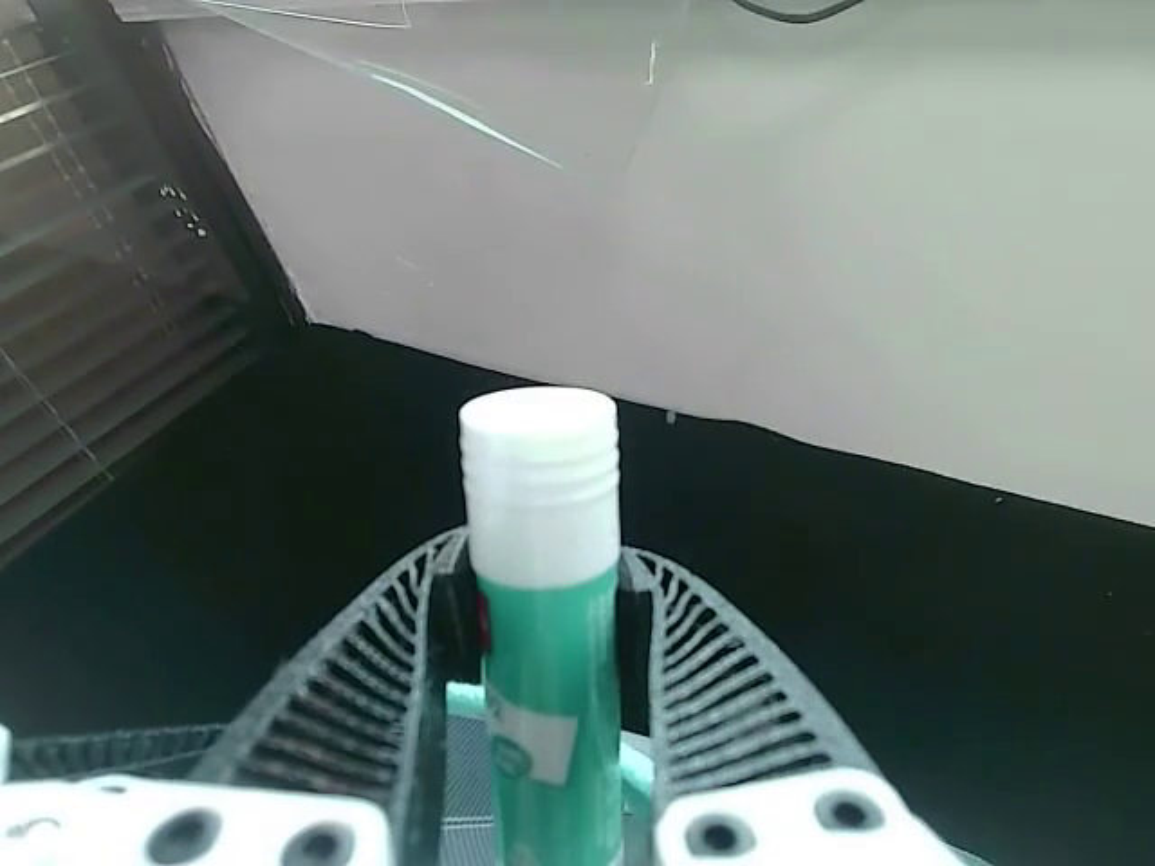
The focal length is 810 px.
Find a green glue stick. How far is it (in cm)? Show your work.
Position in the image: (538, 616)
Edges: (487, 629), (615, 624)
Size in pixels = sqrt((615 - 487)**2 + (629 - 624)**2) = 128 px
True size ~ 1.9 cm
Depth = focal length * true size / size in pixels = 810 * 1.9 / 128 = 12.0 cm
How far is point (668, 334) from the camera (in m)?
0.445
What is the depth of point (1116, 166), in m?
0.267
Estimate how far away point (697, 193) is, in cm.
36.9
